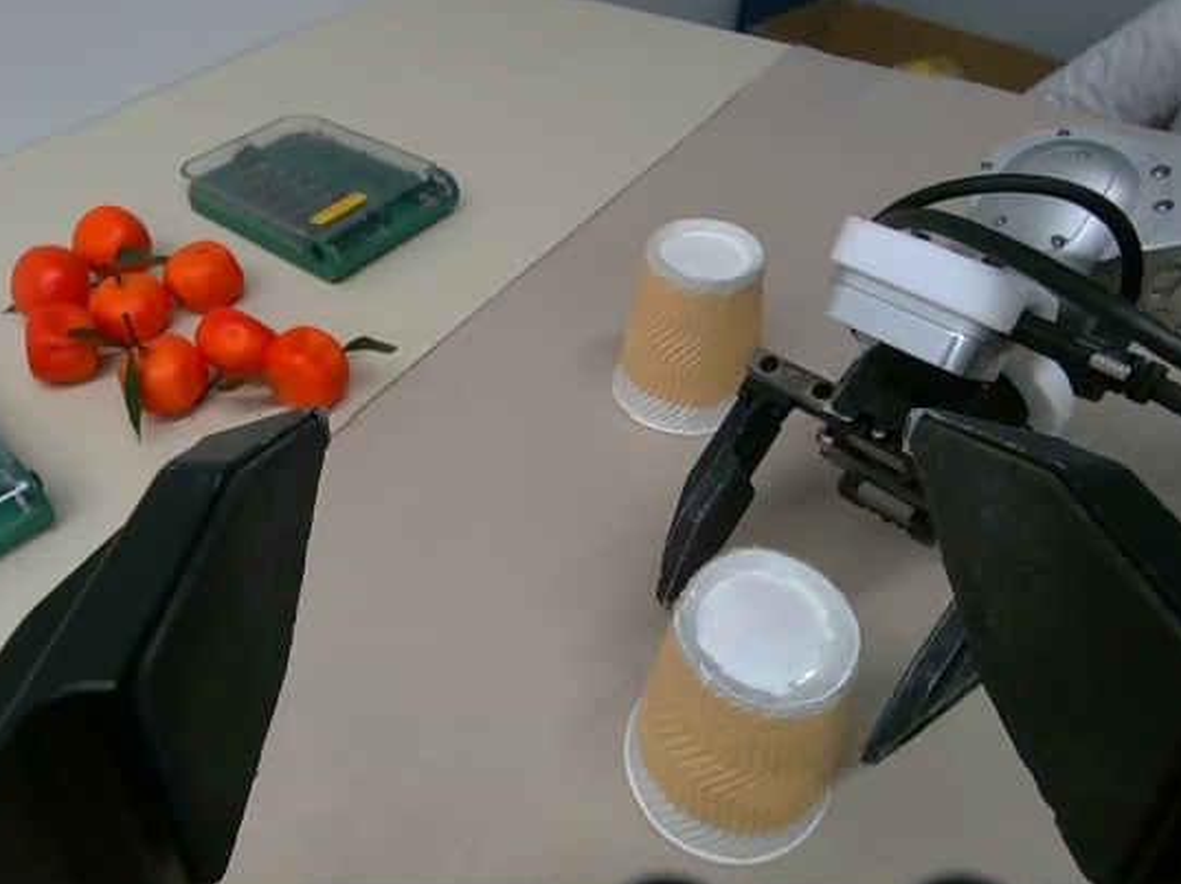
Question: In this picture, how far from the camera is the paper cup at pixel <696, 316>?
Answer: roughly 38.5 centimetres

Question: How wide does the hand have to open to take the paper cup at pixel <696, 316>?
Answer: roughly 6.0 centimetres

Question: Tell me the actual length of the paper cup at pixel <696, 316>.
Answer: roughly 10.2 centimetres

